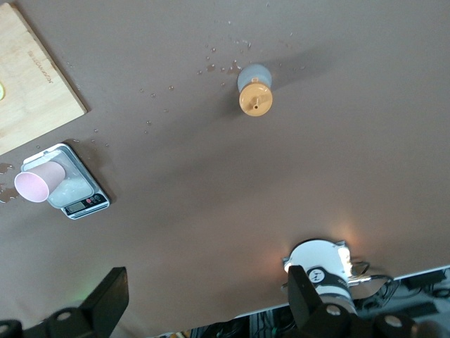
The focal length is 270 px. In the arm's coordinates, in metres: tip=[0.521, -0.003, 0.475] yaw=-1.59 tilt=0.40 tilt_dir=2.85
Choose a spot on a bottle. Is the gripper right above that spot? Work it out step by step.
Bottle: at (254, 92)
Where the gripper would land: (244, 90)
Offset right in the picture ≈ 0.022 m
Offset up in the picture ≈ 0.031 m
Picture right, in the arm's axes = (cos(yaw), sin(yaw)) = (cos(-1.59), sin(-1.59)) = (-0.019, -1.000)
Picture up, in the arm's axes = (-sin(yaw), cos(yaw)) = (1.000, -0.019)
Move = offset right × picture right + offset up × picture up = 0.022 × (-0.019, -1.000) + 0.031 × (1.000, -0.019) = (0.031, -0.023) m
New position = tip + move = (0.521, -0.003) + (0.031, -0.023) = (0.552, -0.026) m
Distance to move = √(0.031² + (-0.023)²) = 0.039 m
Lined up (within 0.02 m)? 0.039 ≥ 0.02, so no
